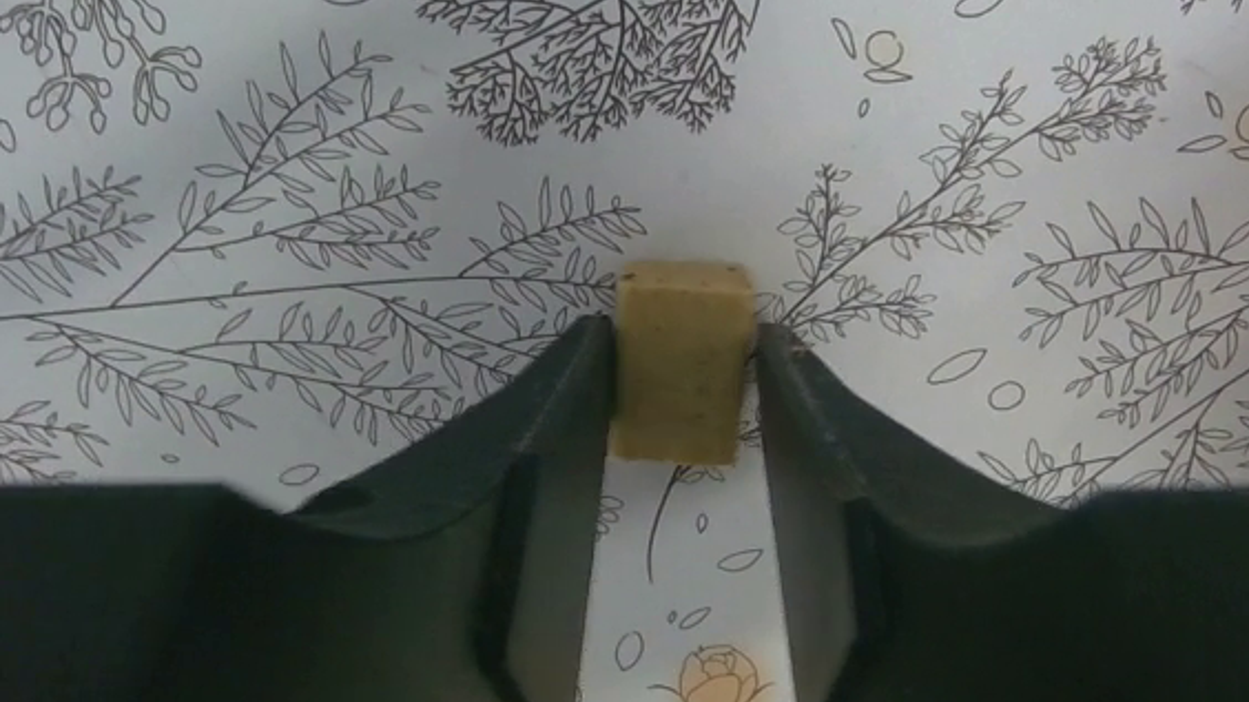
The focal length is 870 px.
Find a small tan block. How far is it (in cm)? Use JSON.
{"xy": [680, 355], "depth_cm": 14.3}
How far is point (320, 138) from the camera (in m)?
0.143
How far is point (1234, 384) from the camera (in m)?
0.156
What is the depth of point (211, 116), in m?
0.142
